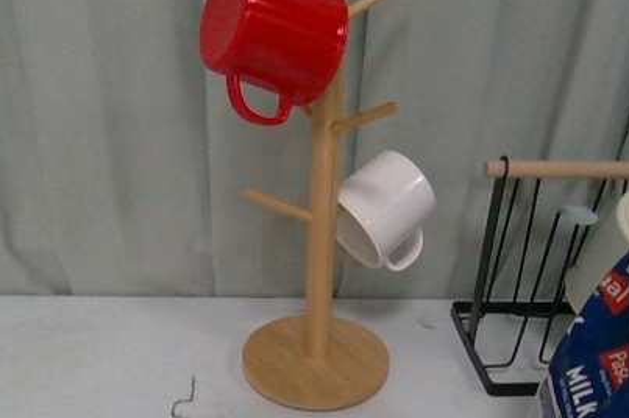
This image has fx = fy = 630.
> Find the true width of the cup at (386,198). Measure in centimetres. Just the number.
8.4
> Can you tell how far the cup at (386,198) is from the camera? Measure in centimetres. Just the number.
46.6
